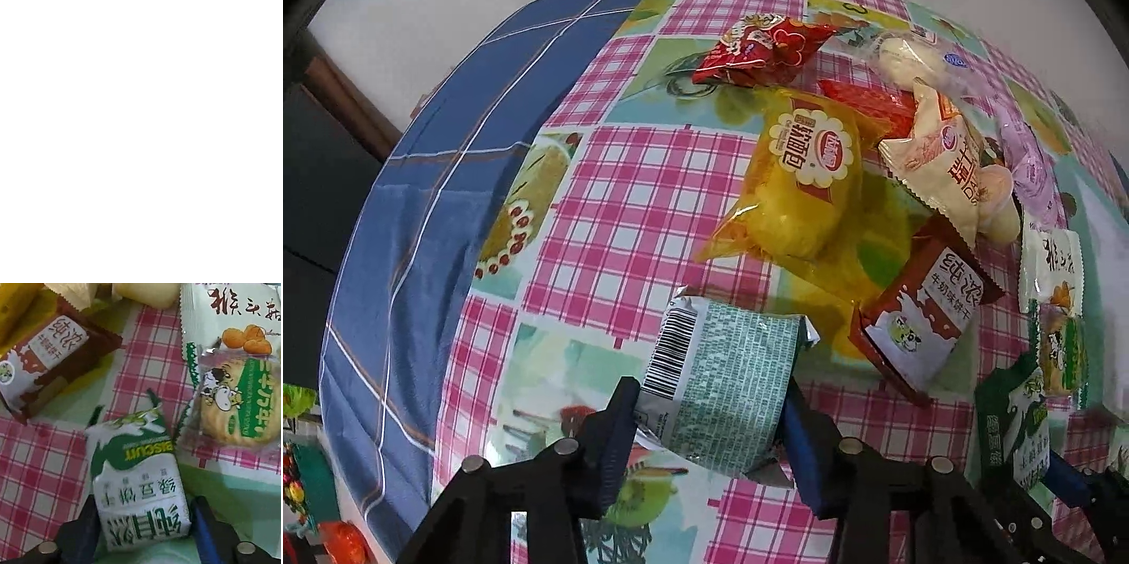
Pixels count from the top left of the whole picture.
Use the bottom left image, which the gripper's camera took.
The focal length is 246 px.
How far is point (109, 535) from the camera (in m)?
0.104
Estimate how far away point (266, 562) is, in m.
0.065
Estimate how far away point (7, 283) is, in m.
0.137
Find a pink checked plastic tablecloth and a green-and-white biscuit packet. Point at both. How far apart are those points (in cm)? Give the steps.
Pink checked plastic tablecloth: pixel (12, 474), depth ≈ 14.0 cm
Green-and-white biscuit packet: pixel (140, 479), depth ≈ 10.6 cm
Offset in the image plane ≈ 8.3 cm
Depth offset = 14.0 - 10.6 = 3.4 cm
Distance = √(offset in the image plane² + depth offset²) = √(8.3² + 3.4²) = 9.0 cm
